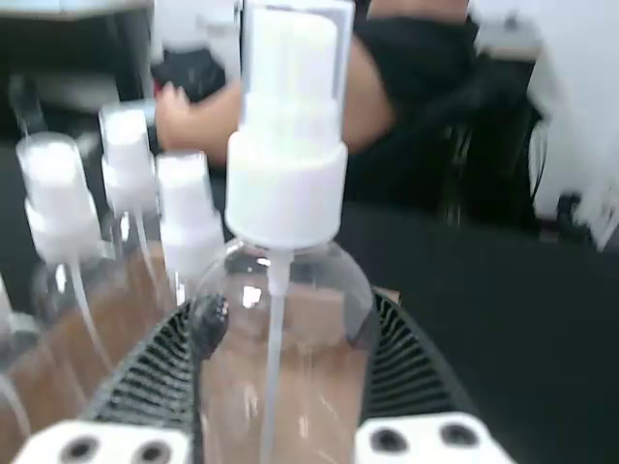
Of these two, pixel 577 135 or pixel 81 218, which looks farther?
pixel 577 135

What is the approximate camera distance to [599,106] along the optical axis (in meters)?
1.32

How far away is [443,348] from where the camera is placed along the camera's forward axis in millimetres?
267

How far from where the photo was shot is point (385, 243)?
35.0 cm

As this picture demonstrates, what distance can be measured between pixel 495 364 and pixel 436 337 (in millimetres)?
35

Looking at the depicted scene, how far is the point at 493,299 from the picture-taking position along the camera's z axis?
0.30 meters

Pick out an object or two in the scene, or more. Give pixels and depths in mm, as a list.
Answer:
- boxed bottles [61, 227]: 159 mm

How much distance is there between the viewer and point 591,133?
1.36 metres

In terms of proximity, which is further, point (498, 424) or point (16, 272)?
point (16, 272)

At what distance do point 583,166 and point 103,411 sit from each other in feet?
5.35

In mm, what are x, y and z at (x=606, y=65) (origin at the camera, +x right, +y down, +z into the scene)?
(875, -465, 1267)

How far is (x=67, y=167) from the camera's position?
15.1cm

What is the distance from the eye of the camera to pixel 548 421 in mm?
228

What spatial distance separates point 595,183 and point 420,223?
1312 millimetres

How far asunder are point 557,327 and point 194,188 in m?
0.25

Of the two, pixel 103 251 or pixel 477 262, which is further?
pixel 477 262

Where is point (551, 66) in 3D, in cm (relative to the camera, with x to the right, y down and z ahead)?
(79.0, -51.0, 140.7)

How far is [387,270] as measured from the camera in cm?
32.4
